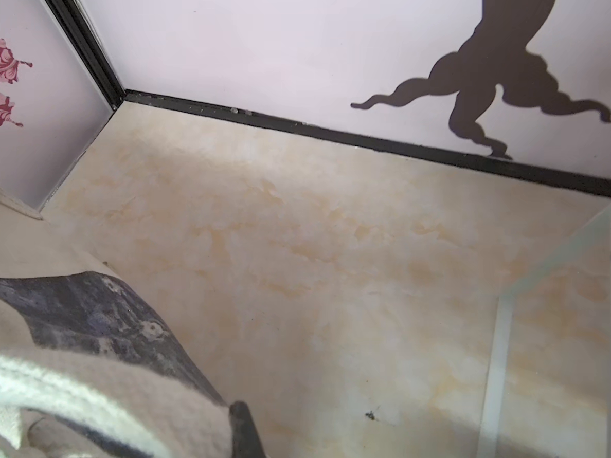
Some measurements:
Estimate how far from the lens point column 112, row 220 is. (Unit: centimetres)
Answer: 46.3 centimetres, roughly.
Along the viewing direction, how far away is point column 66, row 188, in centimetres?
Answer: Its depth is about 49.4 centimetres.
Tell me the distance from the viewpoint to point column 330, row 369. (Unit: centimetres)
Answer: Around 36.7 centimetres.
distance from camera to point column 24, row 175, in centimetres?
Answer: Maybe 49.7 centimetres.
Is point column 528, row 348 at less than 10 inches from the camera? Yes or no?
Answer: no
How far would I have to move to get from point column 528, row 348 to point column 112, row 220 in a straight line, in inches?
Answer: I get 19.7 inches.
